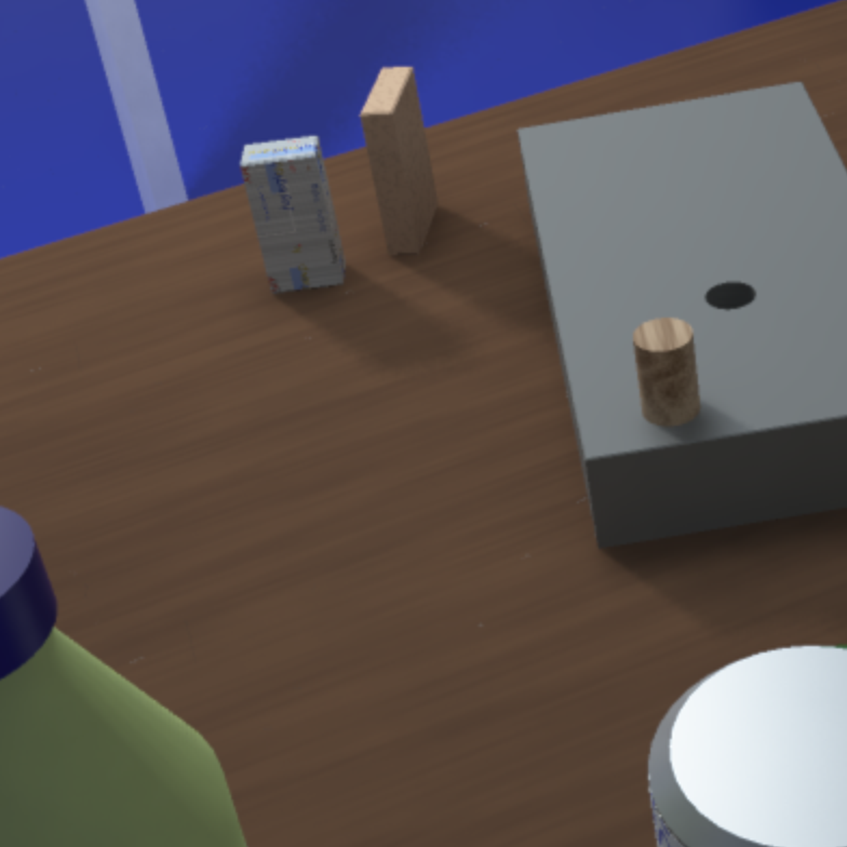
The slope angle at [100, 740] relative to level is 65°.
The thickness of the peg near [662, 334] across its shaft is 1.7 centimetres.
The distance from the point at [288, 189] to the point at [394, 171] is 4.0 centimetres.
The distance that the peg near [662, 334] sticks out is 2.6 centimetres.
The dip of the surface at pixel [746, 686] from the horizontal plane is 0°.
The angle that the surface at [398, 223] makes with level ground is 90°.
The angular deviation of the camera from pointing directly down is 55°.
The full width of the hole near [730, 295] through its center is 1.6 centimetres.
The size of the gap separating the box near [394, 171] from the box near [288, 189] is 1.6 centimetres.
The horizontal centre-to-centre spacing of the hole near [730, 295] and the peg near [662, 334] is 6.2 centimetres.
